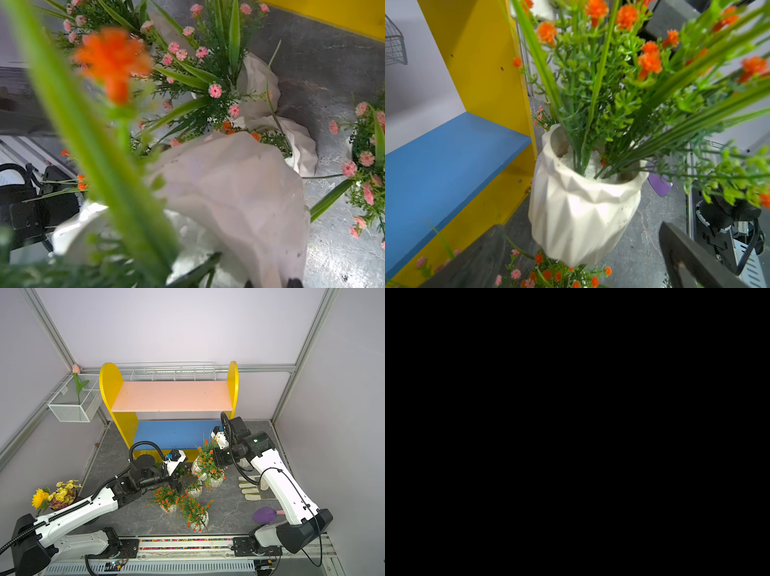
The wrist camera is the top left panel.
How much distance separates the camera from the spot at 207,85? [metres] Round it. 0.26 metres
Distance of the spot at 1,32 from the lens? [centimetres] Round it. 66 centimetres
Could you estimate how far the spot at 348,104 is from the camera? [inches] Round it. 12 inches
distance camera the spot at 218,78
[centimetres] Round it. 27 centimetres
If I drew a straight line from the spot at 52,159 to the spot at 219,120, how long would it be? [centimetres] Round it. 47 centimetres
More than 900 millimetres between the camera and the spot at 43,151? Nope
